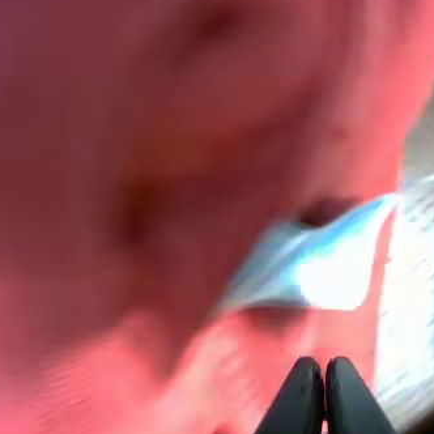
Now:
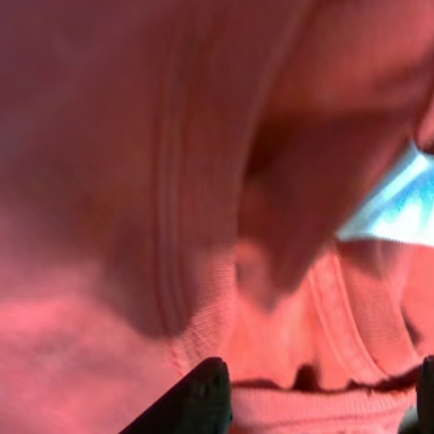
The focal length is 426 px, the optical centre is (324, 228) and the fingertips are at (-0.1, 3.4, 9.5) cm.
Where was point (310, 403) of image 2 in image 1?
out of view
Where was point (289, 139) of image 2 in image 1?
[157, 200]
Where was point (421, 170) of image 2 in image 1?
[302, 240]
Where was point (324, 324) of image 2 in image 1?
[227, 392]
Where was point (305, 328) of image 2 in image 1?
[206, 399]
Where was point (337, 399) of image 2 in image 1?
out of view
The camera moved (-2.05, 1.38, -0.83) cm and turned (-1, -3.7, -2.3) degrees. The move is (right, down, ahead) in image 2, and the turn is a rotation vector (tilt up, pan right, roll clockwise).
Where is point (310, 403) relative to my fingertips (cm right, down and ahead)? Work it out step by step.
Same point in image 1: out of view, so can't triangulate
Depth by eye: about 13.9 cm
Right of the camera = (x - centre x) * depth / focal length = (310 - 324) * 13.9 / 426 = -0.5 cm
Down from the camera = (y - centre y) * depth / focal length = (403 - 228) * 13.9 / 426 = 5.7 cm
From the fingertips = (right, down, depth) - fingertips = (-0.5, 5.7, 13.9) - (-0.1, 3.4, 9.5) = (-0.4, 2.3, 4.4) cm
If I closed now, would that point be between the fingertips? no
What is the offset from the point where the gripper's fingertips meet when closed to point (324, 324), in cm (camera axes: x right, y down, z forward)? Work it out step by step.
Same point in image 1: (227, 392)
Lens distortion: small
With the camera's turn undone = (227, 392) rotated by (1, 3.7, 2.3) degrees = (250, 378)
Disparity in x = 250 - 324 = -74 px
Pixels from centre = 250 - 324 = -74 px
Depth = (focal length * move right - pixels from centre * move ahead) / disparity = (426 * (-2.05) - (-74) * (-0.83)) / (-74) = (-873.3 - 61.42) / (-74) = -934.72 / (-74) = 12.6 cm
Right of the camera = (x - centre x) * depth / focal length = (324 - 324) * 12.6 / 426 = 0.0 cm
Down from the camera = (y - centre y) * depth / focal length = (324 - 228) * 12.6 / 426 = 2.8 cm
From the fingertips = (right, down, depth) - fingertips = (0.0, 2.8, 12.6) - (-0.1, 3.4, 9.5) = (0.1, -0.6, 3.1) cm
If I closed now, would that point be between the fingertips? no
